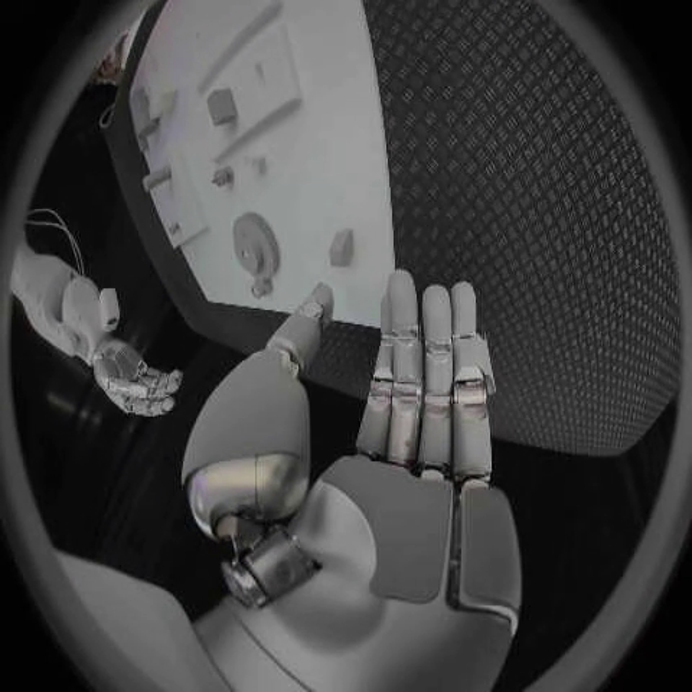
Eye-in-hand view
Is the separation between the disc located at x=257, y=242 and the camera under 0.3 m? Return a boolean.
true

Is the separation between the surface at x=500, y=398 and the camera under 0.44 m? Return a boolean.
true

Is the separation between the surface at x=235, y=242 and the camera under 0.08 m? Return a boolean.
false

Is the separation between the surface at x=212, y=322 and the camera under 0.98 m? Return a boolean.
true

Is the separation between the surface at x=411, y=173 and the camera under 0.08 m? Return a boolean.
false

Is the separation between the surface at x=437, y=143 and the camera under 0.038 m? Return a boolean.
false

